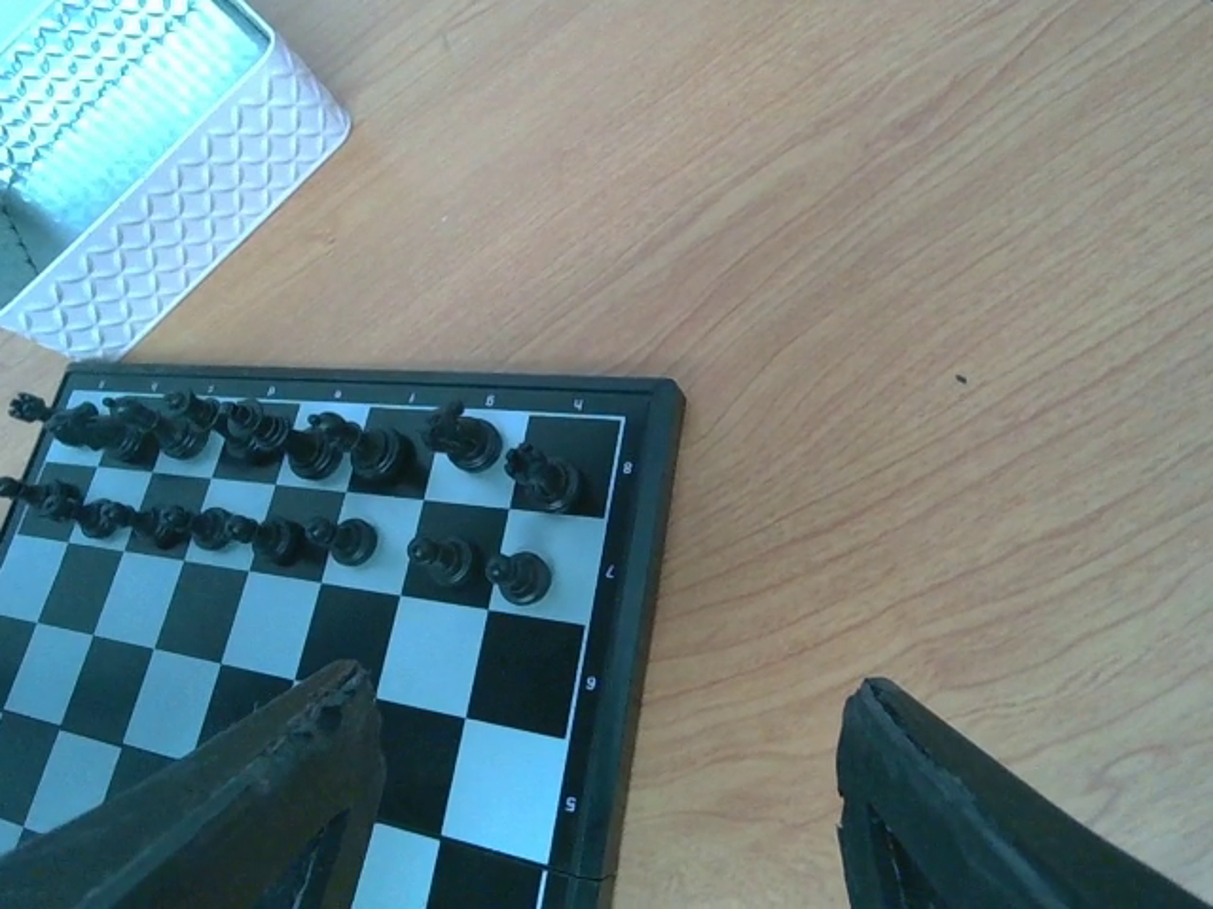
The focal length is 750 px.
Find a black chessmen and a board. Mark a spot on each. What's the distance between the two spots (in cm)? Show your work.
Black chessmen: pixel (469, 440), depth ~ 22.9 cm
Board: pixel (137, 644), depth ~ 26.1 cm
Difference across the image ~ 14.4 cm
Depth difference = 26.1 - 22.9 = 3.2 cm
Total distance = sqrt(difference across the image**2 + depth difference**2) = sqrt(14.4**2 + 3.2**2) = 14.8 cm
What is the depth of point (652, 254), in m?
0.27
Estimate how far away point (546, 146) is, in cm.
30.0
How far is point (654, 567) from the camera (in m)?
0.22
